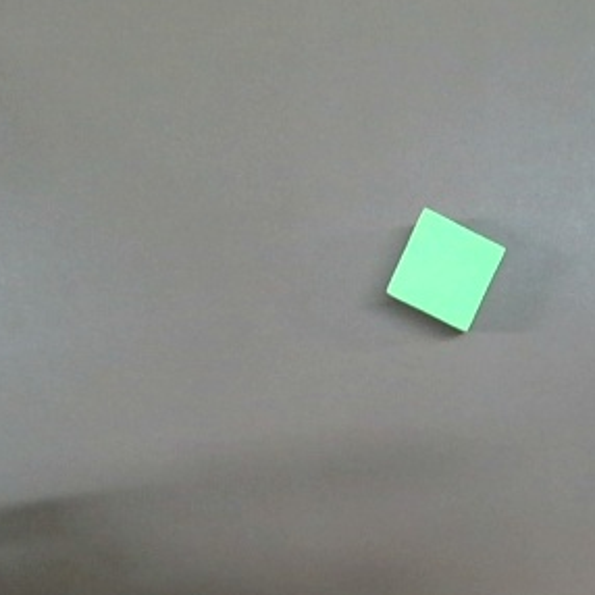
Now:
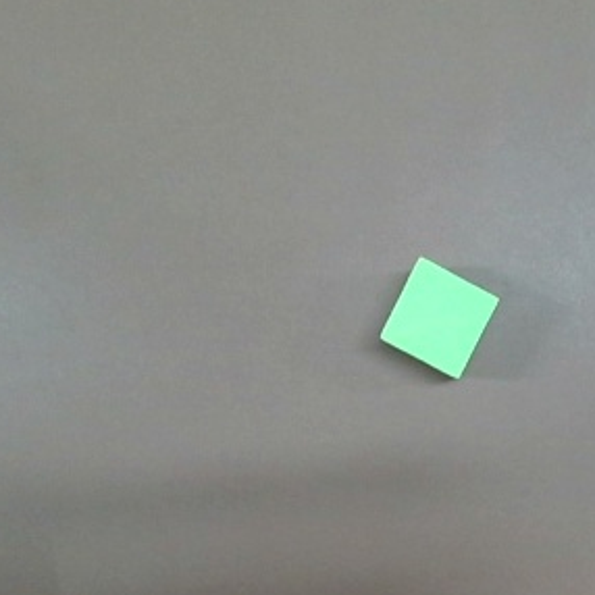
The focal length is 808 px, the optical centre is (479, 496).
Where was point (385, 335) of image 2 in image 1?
[392, 290]
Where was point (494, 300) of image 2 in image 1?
[500, 251]
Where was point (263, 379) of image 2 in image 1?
[268, 340]
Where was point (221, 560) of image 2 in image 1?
[233, 525]
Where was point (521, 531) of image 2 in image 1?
[533, 486]
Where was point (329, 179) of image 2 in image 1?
[328, 133]
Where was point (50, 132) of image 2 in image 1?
[42, 92]
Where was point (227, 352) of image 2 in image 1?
[231, 314]
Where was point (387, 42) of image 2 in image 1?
out of view
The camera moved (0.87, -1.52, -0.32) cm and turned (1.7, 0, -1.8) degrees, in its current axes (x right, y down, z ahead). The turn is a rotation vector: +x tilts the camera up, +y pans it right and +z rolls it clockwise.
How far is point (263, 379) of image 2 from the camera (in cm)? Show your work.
Match in image 1: (268, 340)
Lens distortion: small
Corrected for the turn = (268, 340) rotated by (-1.7, 0, 1.8) degrees = (274, 358)
Shift in y = 358 − 379 = -21 px
Pixels from centre = 358 − 496 = -138 px
Depth = (focal length × move down − pixels from centre × move ahead) / shift = (808 × (-1.52) − (-138) × (-0.32)) / (-21) = (-1228.16 − 44.16) / (-21) = -1272.32 / (-21) = 60.6 cm
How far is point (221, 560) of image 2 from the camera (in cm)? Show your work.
Match in image 1: (233, 525)
Lens distortion: small
Corrected for the turn = (233, 525) rotated by (-1.7, 0, 1.8) degrees = (231, 541)
Shift in y = 541 − 560 = -19 px
Pixels from centre = 541 − 496 = 45 px
Depth = (focal length × move down − pixels from centre × move ahead) / shift = (808 × (-1.52) − 45 × (-0.32)) / (-19) = (-1228.16 − (-14.4)) / (-19) = -1213.76 / (-19) = 63.9 cm
